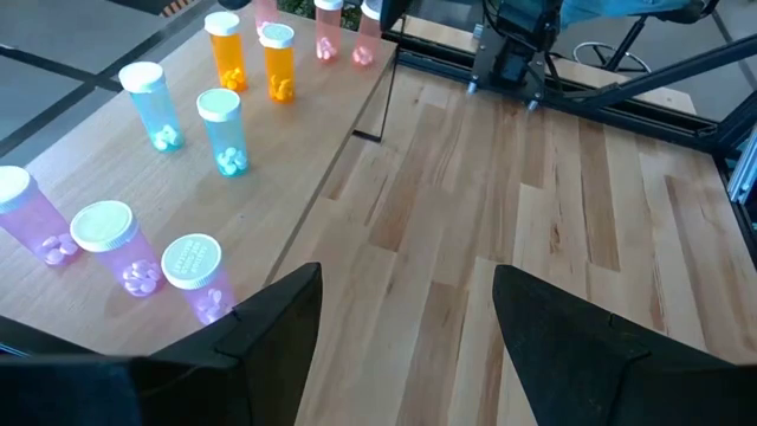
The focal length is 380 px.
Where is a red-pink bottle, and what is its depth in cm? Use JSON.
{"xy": [324, 33], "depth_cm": 38.4}
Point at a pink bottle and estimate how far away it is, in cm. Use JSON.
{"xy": [107, 232], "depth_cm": 18.1}
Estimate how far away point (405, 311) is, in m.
0.402
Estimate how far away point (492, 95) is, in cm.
66.5
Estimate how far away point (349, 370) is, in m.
0.360
